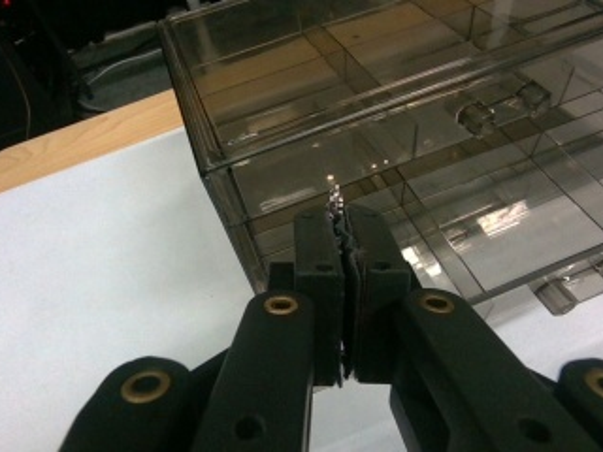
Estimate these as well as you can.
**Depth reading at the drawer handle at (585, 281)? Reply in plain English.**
Depth: 14.8 cm.

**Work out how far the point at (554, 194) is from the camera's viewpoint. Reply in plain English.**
I'd say 23.1 cm.

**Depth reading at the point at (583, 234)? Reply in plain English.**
22.0 cm.

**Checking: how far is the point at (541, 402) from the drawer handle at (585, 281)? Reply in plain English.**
It's about 12.0 cm.

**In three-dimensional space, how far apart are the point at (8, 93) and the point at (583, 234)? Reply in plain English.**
About 140.5 cm apart.

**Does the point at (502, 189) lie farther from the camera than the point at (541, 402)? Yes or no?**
yes

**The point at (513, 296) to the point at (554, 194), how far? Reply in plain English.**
I'd say 11.5 cm.

